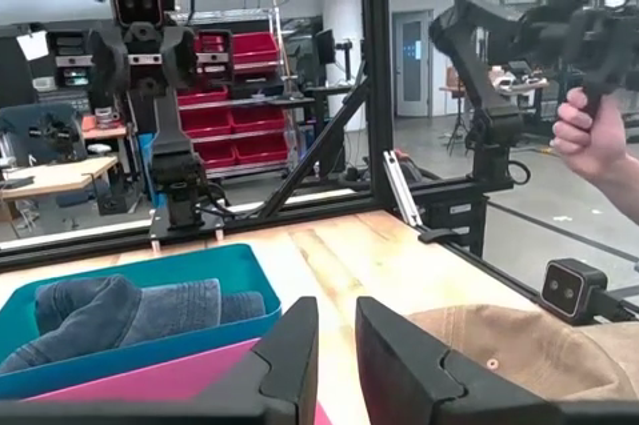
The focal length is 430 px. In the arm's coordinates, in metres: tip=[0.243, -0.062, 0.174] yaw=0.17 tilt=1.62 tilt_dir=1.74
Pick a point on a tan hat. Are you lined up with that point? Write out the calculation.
Tan hat: pixel (616, 360)
Where the gripper would land if lowered straight down: below the picture
Error right in the picture ≈ 0.192 m
Error up in the picture ≈ 0.152 m
Picture right, in the arm's axes = (cos(yaw), sin(yaw)) = (cos(0.17), sin(0.17)) = (0.986, 0.169)
Picture up, in the arm's axes = (-sin(yaw), cos(yaw)) = (-0.169, 0.986)
Move = error right · picture right + error up · picture up = 0.192 · (0.986, 0.169) + 0.152 · (-0.169, 0.986) = (0.164, 0.182) m
Goal = tip + move = (0.243, -0.062) + (0.164, 0.182) = (0.407, 0.120) m
Distance to move = √(0.164² + 0.182²) = 0.245 m
Lined up (within 0.02 m)? 0.245 ≥ 0.02, so no
